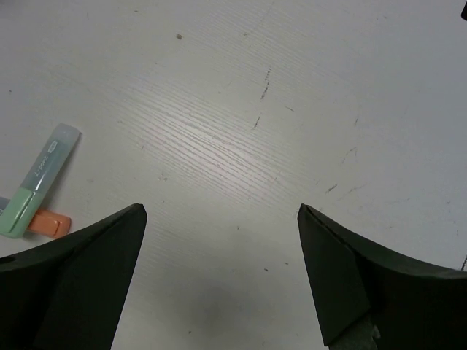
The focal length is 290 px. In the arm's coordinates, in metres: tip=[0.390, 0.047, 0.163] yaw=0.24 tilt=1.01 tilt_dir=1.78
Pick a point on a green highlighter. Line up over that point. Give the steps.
Green highlighter: at (23, 205)
Spot straight below the gripper: (220, 213)
Offset right in the picture ≈ -0.179 m
Offset up in the picture ≈ 0.004 m
Picture right, in the arm's axes = (cos(yaw), sin(yaw)) = (cos(0.24), sin(0.24)) = (0.971, 0.238)
Picture up, in the arm's axes = (-sin(yaw), cos(yaw)) = (-0.238, 0.971)
Move = offset right × picture right + offset up × picture up = -0.179 × (0.971, 0.238) + 0.004 × (-0.238, 0.971) = (-0.175, -0.039) m
Target = tip + move = (0.390, 0.047) + (-0.175, -0.039) = (0.215, 0.008) m
Length of the move = √((-0.175)² + (-0.039)²) = 0.179 m
Lined up before the move (within 0.02 m)? 0.179 ≥ 0.02, so no
